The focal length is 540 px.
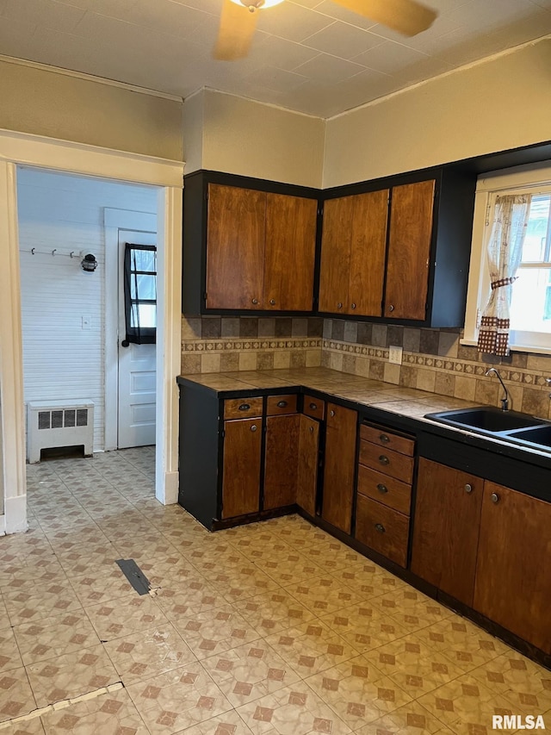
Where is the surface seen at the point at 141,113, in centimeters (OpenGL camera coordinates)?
(-84, 160, -339)

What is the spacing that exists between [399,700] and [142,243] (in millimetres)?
4052

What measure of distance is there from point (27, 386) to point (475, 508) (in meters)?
3.67

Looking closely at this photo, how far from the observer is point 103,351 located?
188 inches

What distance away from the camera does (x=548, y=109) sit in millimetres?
2418

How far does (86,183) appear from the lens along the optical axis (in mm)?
4555

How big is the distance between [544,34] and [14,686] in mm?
3479

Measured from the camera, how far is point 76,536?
3211 mm

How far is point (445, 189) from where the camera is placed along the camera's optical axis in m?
2.94

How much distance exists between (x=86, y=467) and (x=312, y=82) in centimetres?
331

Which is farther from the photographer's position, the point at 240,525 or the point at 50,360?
the point at 50,360

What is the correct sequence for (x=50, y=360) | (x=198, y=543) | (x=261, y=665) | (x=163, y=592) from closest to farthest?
1. (x=261, y=665)
2. (x=163, y=592)
3. (x=198, y=543)
4. (x=50, y=360)

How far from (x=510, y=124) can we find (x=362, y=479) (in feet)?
6.47

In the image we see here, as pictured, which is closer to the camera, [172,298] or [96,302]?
[172,298]

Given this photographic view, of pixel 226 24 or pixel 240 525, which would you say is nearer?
pixel 226 24

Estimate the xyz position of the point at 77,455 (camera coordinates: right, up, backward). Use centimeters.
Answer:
(-173, -77, -472)

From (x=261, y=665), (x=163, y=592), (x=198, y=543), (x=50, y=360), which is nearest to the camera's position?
(x=261, y=665)

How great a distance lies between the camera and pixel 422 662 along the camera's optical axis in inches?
87.2

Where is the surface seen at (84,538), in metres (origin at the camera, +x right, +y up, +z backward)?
(-1.13, -1.01, -3.18)

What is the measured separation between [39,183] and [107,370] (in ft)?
5.38

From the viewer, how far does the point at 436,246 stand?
2.96 metres

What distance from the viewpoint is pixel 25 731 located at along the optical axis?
181 centimetres

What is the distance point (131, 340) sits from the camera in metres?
4.82
